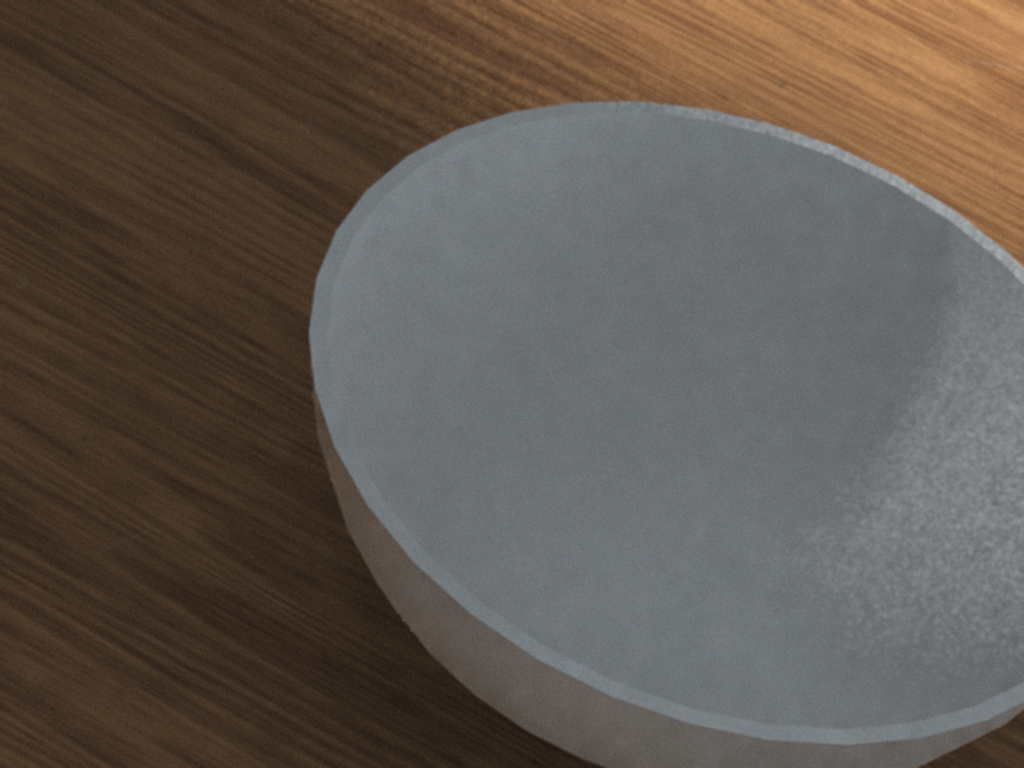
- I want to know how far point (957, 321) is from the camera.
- The depth is 0.621 meters.
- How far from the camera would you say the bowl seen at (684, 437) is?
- Roughly 0.632 meters from the viewpoint.
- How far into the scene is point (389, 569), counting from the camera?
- I'd estimate 0.540 meters.
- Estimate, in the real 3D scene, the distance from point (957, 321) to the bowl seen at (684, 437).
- I get 0.054 meters.
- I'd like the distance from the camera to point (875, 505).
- Around 0.623 meters.
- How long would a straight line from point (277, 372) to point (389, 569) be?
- 0.094 meters
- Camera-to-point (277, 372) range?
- About 0.626 meters.
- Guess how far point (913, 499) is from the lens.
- About 0.620 meters.
